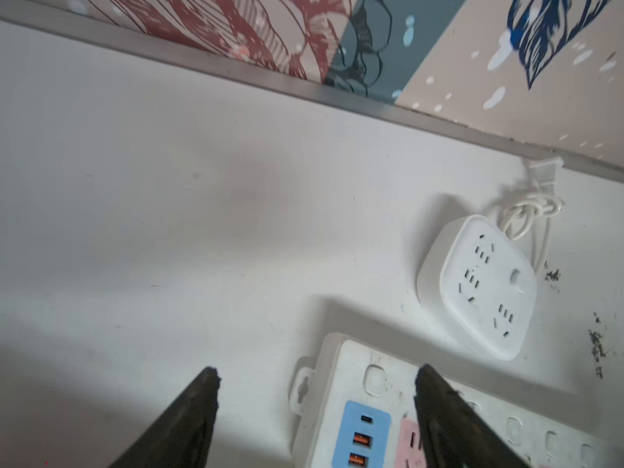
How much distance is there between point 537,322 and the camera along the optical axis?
0.275 metres

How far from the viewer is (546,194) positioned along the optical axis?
287mm

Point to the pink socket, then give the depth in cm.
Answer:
(411,440), 18.0 cm

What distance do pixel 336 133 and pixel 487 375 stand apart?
0.249 m

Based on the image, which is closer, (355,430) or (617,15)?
(355,430)

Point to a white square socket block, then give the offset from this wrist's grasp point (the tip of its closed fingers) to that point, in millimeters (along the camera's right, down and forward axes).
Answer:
[477,284], offset (138, -10, 123)

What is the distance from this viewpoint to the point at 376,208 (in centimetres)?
23.8

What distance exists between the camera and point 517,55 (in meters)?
0.253

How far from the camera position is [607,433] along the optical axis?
275mm

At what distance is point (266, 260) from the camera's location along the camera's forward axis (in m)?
0.195

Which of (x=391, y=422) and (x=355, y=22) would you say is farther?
(x=355, y=22)

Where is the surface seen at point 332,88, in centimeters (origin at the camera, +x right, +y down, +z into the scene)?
(2.2, -14.5, 27.7)

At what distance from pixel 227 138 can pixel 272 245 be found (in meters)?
0.086

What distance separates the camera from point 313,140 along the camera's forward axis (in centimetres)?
23.0

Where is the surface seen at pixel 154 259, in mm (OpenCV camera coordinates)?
(-101, 15, 171)

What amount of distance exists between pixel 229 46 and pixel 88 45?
0.341ft

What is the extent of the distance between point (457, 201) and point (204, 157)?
0.247 meters

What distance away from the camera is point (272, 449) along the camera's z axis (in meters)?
0.175

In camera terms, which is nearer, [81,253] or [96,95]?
[81,253]
